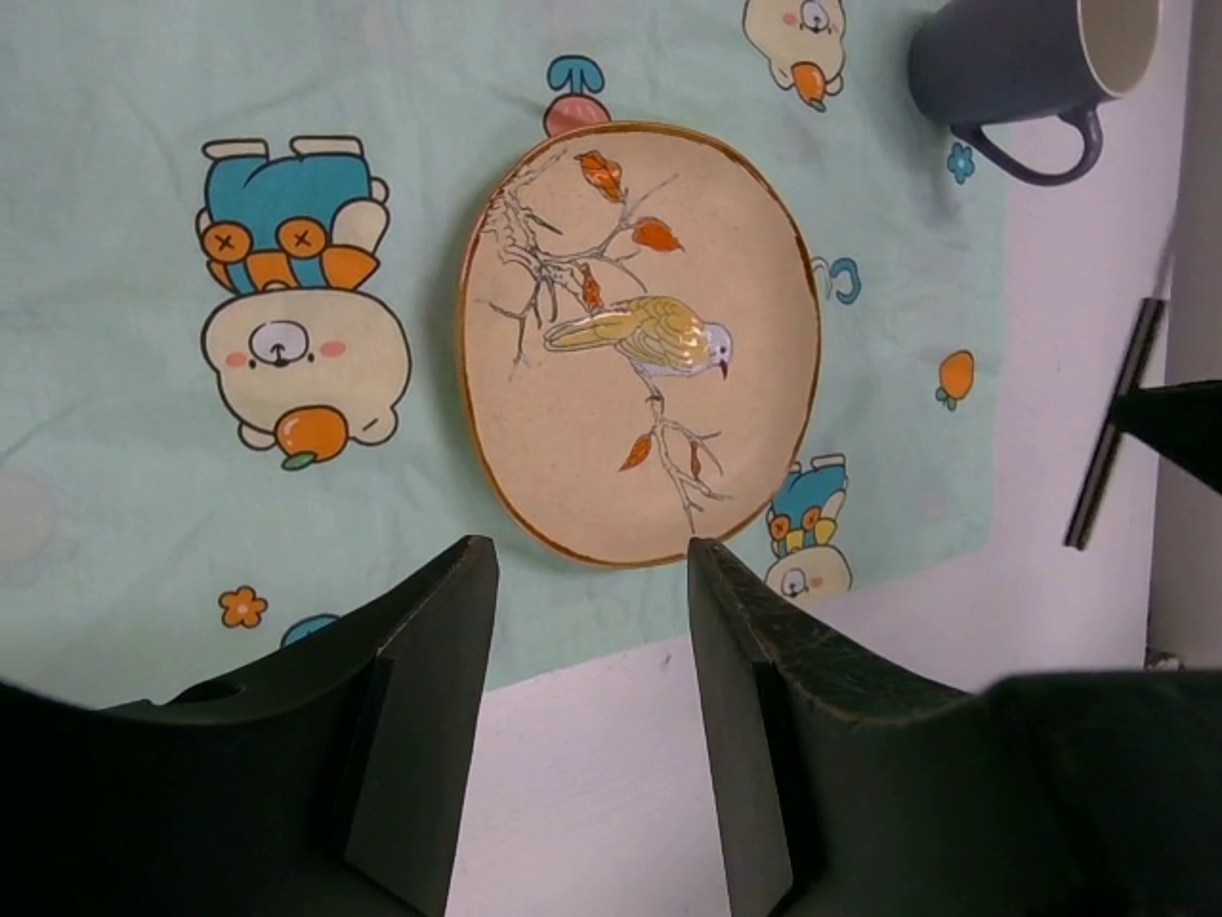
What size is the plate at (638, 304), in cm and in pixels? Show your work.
Actual span: about 19.6 cm
Edges: (639, 123), (639, 566)
Apparent span = 566 - 123 = 443 px
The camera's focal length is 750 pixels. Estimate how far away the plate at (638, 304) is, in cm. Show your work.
Depth = focal length * actual span / apparent span = 750 * 19.6 / 443 = 33.2 cm
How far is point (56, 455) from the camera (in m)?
0.242
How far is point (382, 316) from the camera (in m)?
0.288
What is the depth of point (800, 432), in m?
0.390
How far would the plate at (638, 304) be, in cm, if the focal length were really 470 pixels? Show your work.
Depth = focal length * actual span / apparent span = 470 * 19.6 / 443 = 20.8 cm
